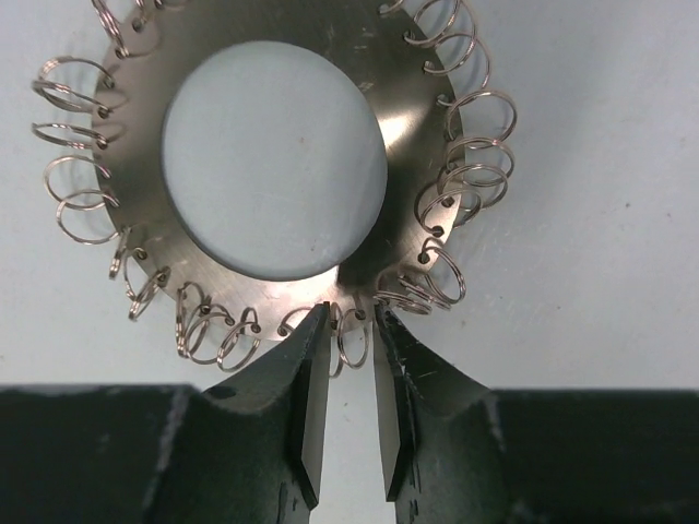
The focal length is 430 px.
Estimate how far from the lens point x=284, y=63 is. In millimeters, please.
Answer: 152 millimeters
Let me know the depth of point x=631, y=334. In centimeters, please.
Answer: 16.5 centimeters
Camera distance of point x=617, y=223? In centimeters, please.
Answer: 15.4 centimeters
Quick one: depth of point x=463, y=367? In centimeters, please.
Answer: 17.7 centimeters
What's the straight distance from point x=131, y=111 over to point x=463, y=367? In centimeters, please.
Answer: 16.6 centimeters
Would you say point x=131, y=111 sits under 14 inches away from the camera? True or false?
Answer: True
